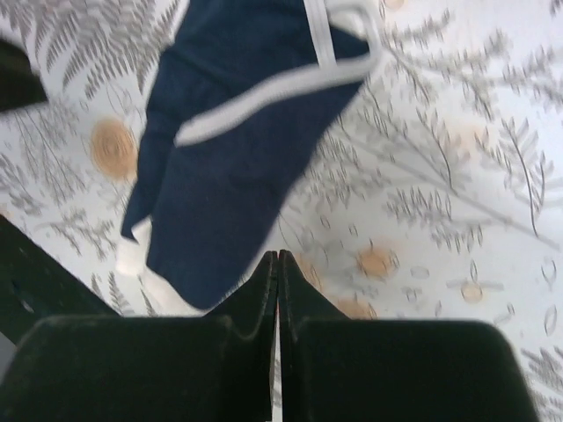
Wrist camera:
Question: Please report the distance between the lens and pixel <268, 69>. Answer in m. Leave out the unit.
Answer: 0.168

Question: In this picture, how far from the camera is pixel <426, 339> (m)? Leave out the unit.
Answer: 0.033

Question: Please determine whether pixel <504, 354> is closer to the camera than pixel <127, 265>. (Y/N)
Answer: Y.

